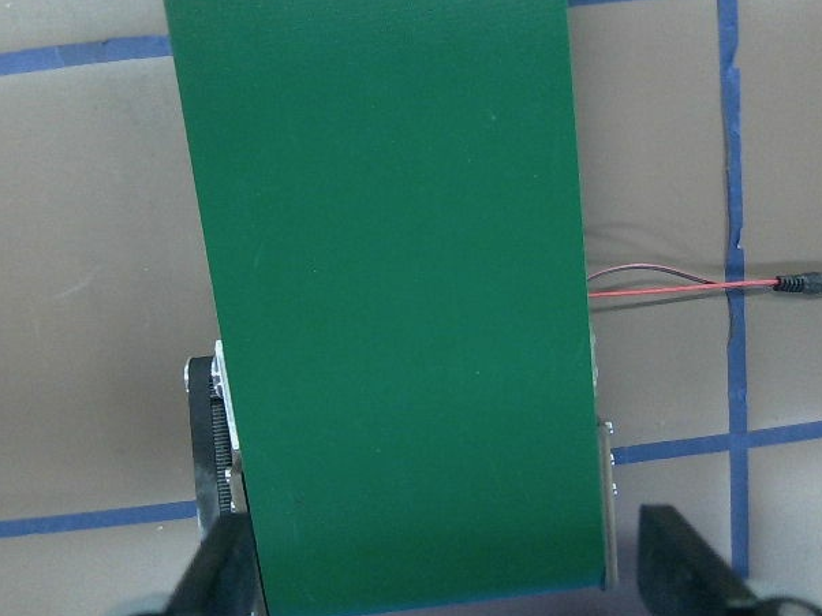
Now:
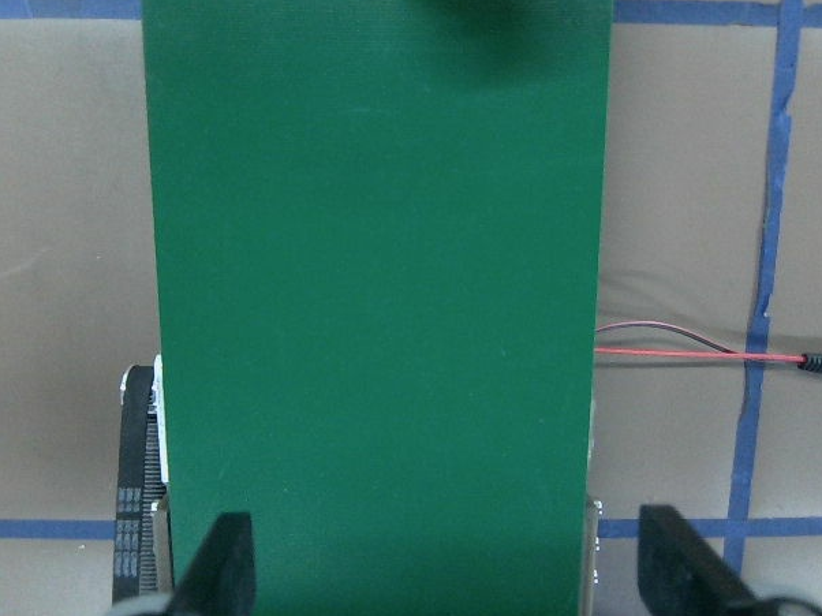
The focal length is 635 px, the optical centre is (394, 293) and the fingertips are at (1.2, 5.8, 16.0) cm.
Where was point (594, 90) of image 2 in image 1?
[558, 70]
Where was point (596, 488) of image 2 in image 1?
[605, 411]
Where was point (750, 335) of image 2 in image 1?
[727, 266]
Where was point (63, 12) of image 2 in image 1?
[91, 59]
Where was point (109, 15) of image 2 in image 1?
[131, 56]
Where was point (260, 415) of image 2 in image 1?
[310, 386]
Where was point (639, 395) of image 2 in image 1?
[635, 331]
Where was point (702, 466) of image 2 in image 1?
[700, 388]
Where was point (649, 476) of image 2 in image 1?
[653, 401]
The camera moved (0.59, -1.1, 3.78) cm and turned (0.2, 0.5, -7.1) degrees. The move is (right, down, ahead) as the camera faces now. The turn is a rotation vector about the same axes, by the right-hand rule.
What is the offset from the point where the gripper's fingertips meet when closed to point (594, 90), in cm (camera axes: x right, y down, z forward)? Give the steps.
Match in image 1: (558, 70)
Lens distortion: small
Without the rotation = (558, 70) rotated by (-0.2, -0.5, 7.1) degrees = (578, 95)
Disparity in x = 578 − 594 = -16 px
Pixels from centre = 578 − 394 = 184 px
Depth = (focal length × move right − pixels from centre × move ahead) / disparity = (635 × 0.59 − 184 × 3.78) / (-16) = (374.65 − 695.52) / (-16) = -320.87 / (-16) = 20.1 cm
Right of the camera = (x − centre x) × depth / focal length = (594 − 394) × 20.1 / 635 = 6.3 cm
Down from the camera = (y − centre y) × depth / focal length = (90 − 293) × 20.1 / 635 = -6.4 cm
Offset = (right, down, depth) − fingertips = (6.3, -6.4, 20.1) − (1.2, 5.8, 16.0) = (5.1, -12.2, 4.1) cm
If I closed now, would that point be between the fingertips? no
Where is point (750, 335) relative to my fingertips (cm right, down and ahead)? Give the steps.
Match in image 1: (727, 266)
Lens distortion: small
Without the rotation = (727, 266) rotated by (-0.2, -0.5, 7.1) degrees = (721, 309)
Disparity in x = 721 − 750 = -29 px
Pixels from centre = 721 − 394 = 327 px
Depth = (focal length × move right − pixels from centre × move ahead) / disparity = (635 × 0.59 − 327 × 3.78) / (-29) = (374.65 − 1236.06) / (-29) = -861.41 / (-29) = 29.7 cm
Right of the camera = (x − centre x) × depth / focal length = (750 − 394) × 29.7 / 635 = 16.7 cm
Down from the camera = (y − centre y) × depth / focal length = (335 − 293) × 29.7 / 635 = 2.0 cm
Offset = (right, down, depth) − fingertips = (16.7, 2.0, 29.7) − (1.2, 5.8, 16.0) = (15.5, -3.8, 13.7) cm
If I closed now, would that point be between the fingertips? no
